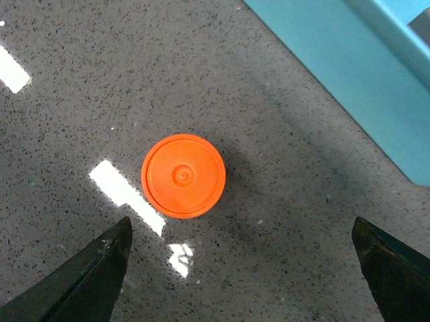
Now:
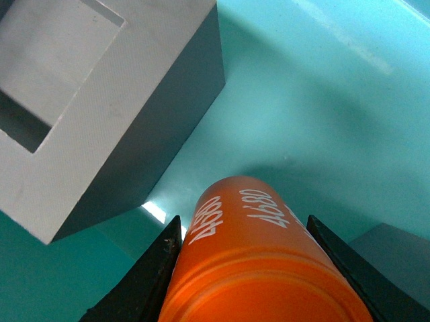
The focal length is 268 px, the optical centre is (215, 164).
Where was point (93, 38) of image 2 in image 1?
out of view
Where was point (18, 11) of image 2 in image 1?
out of view
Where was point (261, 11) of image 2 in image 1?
out of view
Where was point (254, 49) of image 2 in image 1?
out of view
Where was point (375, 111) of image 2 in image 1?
out of view
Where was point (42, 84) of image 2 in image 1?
out of view
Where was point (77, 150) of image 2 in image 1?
out of view
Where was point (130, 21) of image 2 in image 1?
out of view
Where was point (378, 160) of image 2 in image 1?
out of view
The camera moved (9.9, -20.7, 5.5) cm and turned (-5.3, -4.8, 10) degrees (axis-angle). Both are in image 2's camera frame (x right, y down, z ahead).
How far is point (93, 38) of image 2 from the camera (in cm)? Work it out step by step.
In image 1: out of view, so can't triangulate
Depth by eye: about 9.3 cm
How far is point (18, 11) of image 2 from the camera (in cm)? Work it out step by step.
In image 1: out of view, so can't triangulate
Depth by eye: about 9.4 cm
